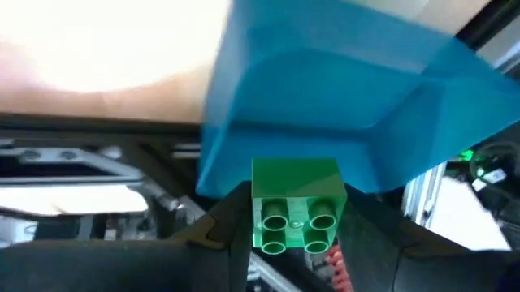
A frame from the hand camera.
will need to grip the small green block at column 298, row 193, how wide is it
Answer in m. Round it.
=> 0.03
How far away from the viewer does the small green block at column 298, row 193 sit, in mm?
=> 83
